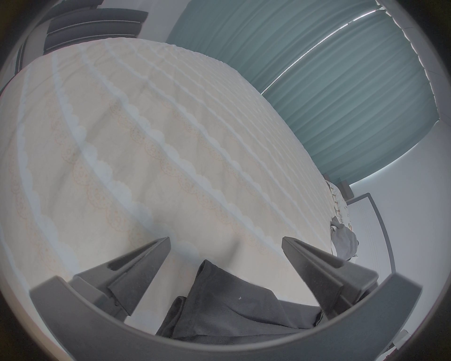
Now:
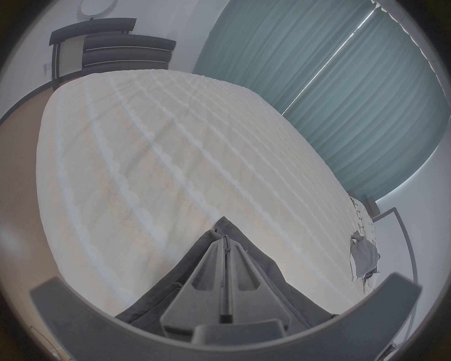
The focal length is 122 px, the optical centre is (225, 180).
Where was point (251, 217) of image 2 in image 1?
[241, 240]
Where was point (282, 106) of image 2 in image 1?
[262, 85]
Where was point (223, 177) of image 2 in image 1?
[199, 189]
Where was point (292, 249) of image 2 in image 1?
[285, 261]
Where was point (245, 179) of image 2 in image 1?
[230, 185]
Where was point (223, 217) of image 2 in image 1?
[205, 254]
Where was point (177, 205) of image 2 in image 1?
hidden
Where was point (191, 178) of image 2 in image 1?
[147, 200]
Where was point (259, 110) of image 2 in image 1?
[239, 88]
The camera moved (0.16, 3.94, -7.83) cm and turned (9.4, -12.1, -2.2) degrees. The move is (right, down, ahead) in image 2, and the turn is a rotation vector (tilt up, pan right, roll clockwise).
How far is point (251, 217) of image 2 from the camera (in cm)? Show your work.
Match in image 1: (241, 240)
Lens distortion: small
Corrected for the turn = (241, 240) rotated by (-9.4, 12.1, 2.2) degrees = (269, 273)
Parallax in y = 273 - 217 = 56 px
Pixels from centre = 273 - 180 = 93 px
Depth = (focal length * move down - pixels from centre * move ahead) / parallax = (122 * 3.94 - 93 * (-7.83)) / 56 = (480.68 - (-728.19)) / 56 = 1208.87 / 56 = 21.6 cm
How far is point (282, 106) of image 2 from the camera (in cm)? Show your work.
Match in image 1: (262, 85)
Lens distortion: too large to triangulate
Estimated depth: about 123.4 cm
